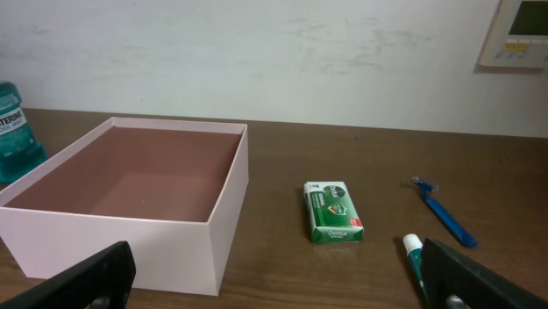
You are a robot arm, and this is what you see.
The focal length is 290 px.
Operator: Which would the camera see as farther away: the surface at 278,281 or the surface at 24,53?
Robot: the surface at 24,53
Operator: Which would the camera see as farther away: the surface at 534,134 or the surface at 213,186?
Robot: the surface at 534,134
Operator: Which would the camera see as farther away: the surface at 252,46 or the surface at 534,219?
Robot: the surface at 252,46
